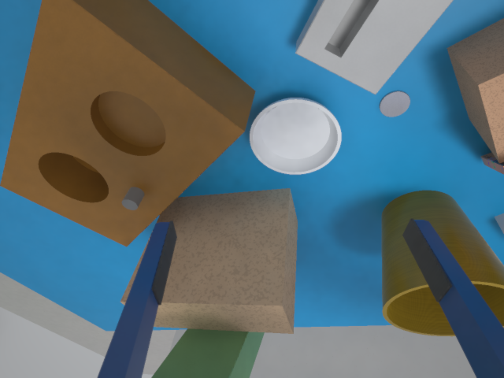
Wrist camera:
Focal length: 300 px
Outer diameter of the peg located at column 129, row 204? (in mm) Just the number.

12

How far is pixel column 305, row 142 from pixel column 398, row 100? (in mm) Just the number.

71

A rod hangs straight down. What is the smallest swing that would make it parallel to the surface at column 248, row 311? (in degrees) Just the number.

90

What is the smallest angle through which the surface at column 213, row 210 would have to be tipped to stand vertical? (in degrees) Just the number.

0

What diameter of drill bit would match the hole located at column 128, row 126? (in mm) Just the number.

48

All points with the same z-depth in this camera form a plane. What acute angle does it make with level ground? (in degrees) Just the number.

46

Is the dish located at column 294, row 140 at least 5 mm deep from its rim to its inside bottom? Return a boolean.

true

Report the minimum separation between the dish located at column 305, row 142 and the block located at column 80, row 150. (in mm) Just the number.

10

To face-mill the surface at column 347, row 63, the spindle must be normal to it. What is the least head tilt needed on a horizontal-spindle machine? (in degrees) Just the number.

90

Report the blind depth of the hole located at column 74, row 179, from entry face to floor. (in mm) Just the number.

35

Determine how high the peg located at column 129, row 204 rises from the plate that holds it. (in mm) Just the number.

13

